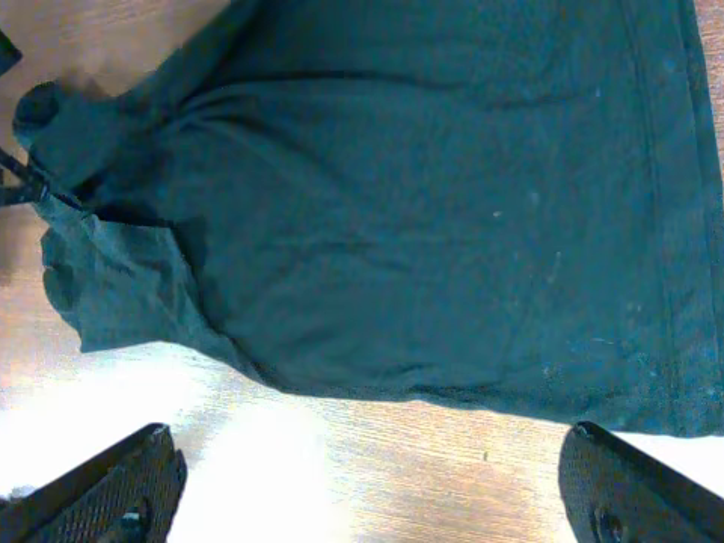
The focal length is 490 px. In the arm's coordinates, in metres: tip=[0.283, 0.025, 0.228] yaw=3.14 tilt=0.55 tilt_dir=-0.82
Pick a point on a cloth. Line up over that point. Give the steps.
Cloth: pixel (388, 204)
Going straight down, the gripper lands at: (512, 312)
Error right in the picture: about -0.085 m
Error up in the picture: about 0.071 m
Picture right, in the arm's axes = (cos(yaw), sin(yaw)) = (cos(3.14), sin(3.14)) = (-1.000, 0.002)
Picture up, in the arm's axes = (-sin(yaw), cos(yaw)) = (-0.002, -1.000)
Move = error right * picture right + error up * picture up = -0.085 * (-1.000, 0.002) + 0.071 * (-0.002, -1.000) = (0.085, -0.071) m
Target = tip + move = (0.283, 0.025) + (0.085, -0.071) = (0.368, -0.046) m
Distance to move = sqrt(0.085^2 + (-0.071)^2) = 0.111 m
Lined up to begin with (within 0.02 m)? 0.111 >= 0.02, so no
